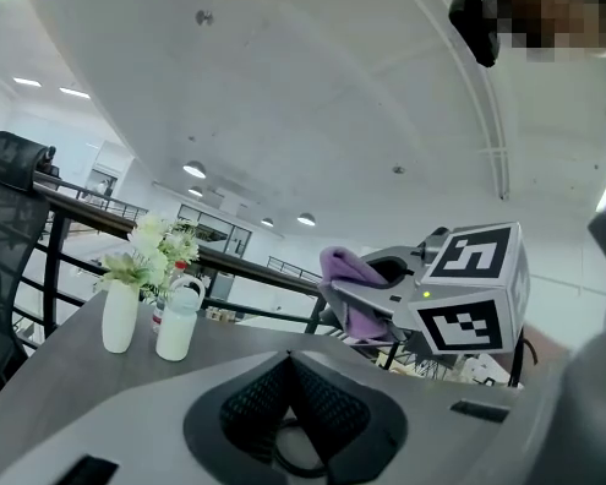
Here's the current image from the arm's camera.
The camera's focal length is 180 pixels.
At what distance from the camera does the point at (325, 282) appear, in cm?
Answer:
roughly 23.9 centimeters
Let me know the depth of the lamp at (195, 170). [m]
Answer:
roughly 3.403 meters
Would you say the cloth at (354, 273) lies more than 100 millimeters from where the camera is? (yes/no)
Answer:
yes
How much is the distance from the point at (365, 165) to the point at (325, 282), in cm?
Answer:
roughly 387.6 centimeters
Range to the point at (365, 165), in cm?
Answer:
roughly 354.4 centimeters
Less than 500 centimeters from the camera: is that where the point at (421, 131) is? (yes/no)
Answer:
yes
